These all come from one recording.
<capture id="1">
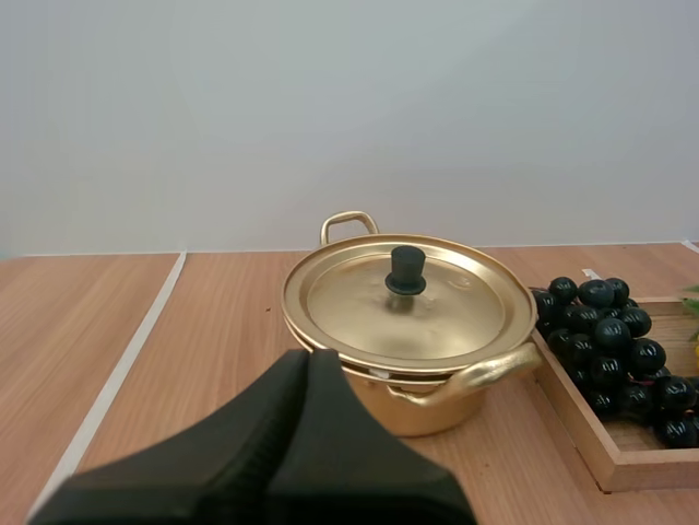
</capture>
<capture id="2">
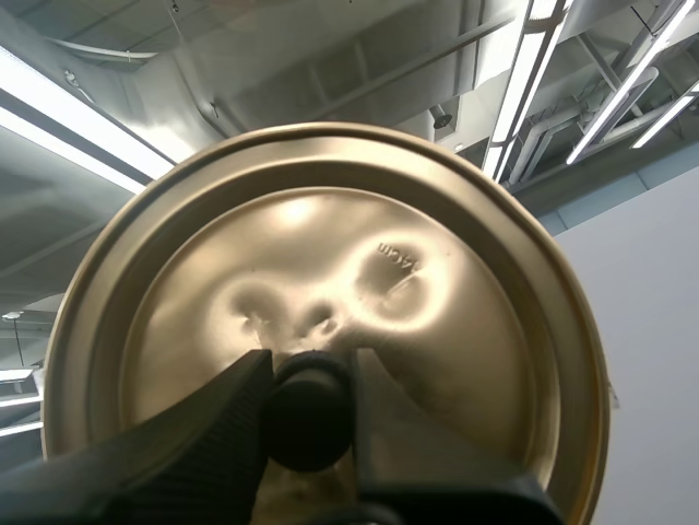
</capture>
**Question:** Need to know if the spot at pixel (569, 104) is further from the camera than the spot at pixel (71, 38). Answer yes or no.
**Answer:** Yes.

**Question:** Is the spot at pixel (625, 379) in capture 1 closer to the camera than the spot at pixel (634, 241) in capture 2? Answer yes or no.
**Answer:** Yes.

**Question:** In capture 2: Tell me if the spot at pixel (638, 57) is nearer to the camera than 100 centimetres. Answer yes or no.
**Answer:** No.

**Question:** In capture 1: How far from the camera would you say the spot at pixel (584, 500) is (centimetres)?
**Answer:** 23.9 centimetres.

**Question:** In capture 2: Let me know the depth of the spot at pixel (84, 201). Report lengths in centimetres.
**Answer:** 201.0 centimetres.

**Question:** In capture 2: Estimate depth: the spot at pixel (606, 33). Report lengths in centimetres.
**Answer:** 276.6 centimetres.

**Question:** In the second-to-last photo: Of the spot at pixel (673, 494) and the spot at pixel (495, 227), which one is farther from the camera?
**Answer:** The spot at pixel (495, 227).

